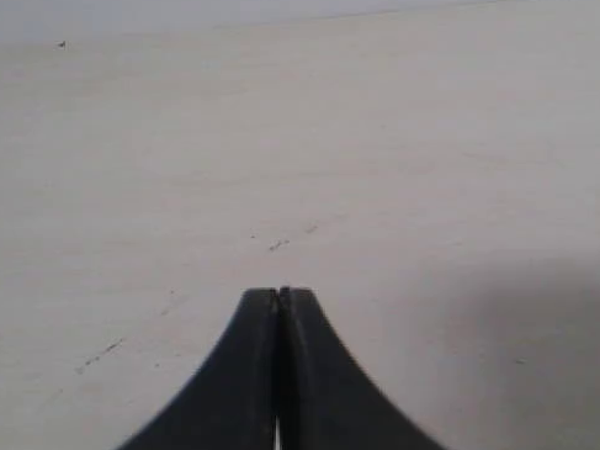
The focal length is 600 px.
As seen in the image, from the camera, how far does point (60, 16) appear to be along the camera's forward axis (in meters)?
0.626

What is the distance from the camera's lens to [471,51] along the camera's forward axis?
559 mm

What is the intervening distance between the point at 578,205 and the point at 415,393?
0.176 metres

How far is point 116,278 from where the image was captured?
36.9 centimetres

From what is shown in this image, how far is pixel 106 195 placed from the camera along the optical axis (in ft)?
1.416

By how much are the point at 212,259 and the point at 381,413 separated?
304mm

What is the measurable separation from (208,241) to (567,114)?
0.290 m

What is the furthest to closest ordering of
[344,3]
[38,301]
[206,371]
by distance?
[344,3], [38,301], [206,371]

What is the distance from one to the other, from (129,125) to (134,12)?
0.626 feet

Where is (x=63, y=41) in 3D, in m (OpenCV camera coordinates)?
(-0.259, -0.201, 0.644)

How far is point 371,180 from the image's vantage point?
1.389ft

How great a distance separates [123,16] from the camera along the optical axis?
629mm

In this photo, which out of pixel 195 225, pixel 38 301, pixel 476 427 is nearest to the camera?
pixel 476 427

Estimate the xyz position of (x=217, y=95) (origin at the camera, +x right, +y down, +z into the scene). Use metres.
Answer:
(-0.074, -0.115, 0.532)

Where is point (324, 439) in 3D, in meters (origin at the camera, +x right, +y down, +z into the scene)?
(0.003, 0.024, 0.071)

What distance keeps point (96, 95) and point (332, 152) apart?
241mm

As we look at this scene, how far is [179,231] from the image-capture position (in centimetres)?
39.8

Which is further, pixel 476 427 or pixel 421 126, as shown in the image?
pixel 421 126

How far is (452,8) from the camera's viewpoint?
2.082ft

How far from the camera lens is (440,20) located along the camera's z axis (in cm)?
61.5

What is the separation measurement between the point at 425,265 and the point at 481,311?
4.2 cm

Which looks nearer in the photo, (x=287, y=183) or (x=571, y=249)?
(x=571, y=249)

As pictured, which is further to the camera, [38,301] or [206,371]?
[38,301]
